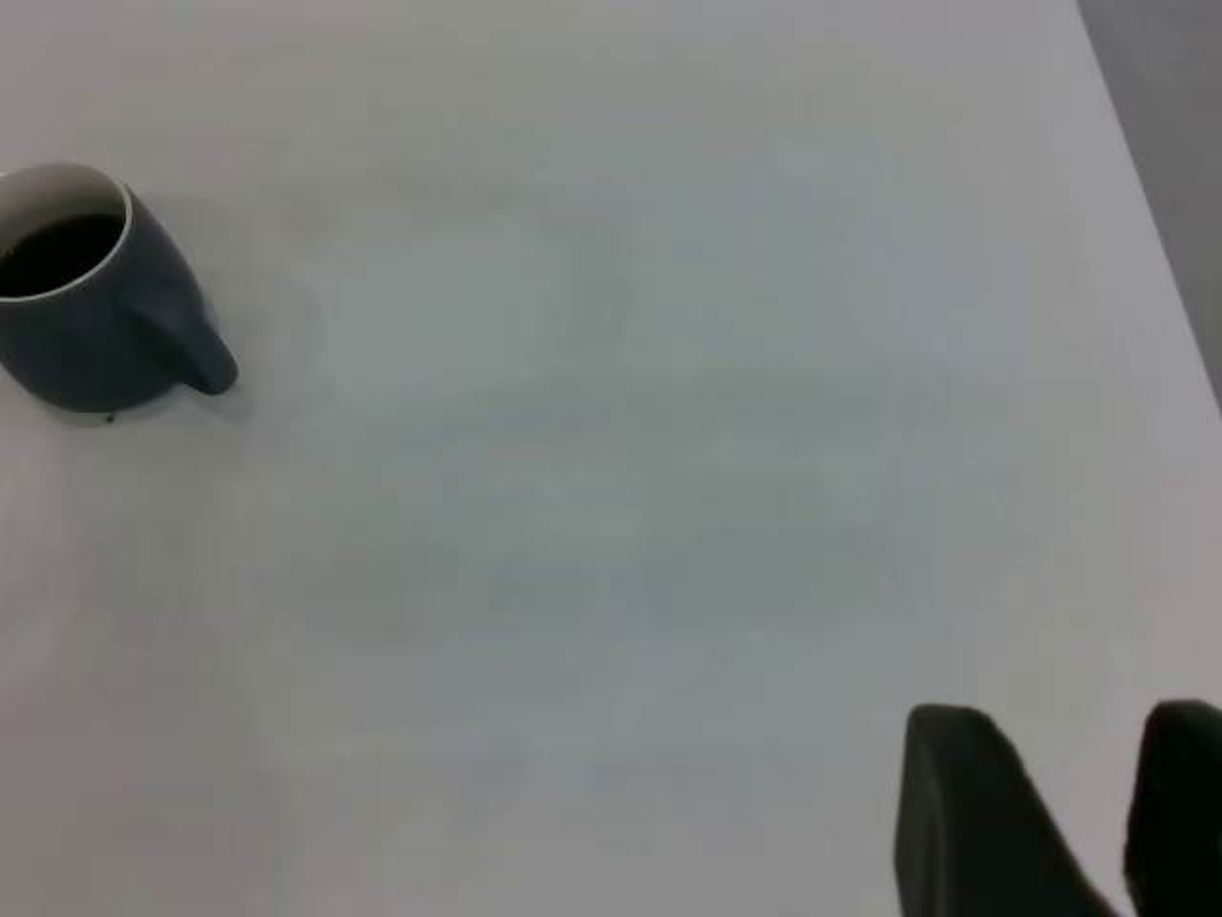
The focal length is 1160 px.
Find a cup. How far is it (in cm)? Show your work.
Location: (104, 316)
Edges: (118, 182), (118, 409)
Apparent size = 409 - 182 = 227 px
Real size ≈ 10.7 cm
Depth = focal length × real size / apparent size = 1160 × 10.7 / 227 = 54.7 cm
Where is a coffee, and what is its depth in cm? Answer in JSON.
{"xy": [62, 253], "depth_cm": 52.2}
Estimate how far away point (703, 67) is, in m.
0.658
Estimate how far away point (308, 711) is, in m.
0.479
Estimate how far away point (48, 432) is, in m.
0.545
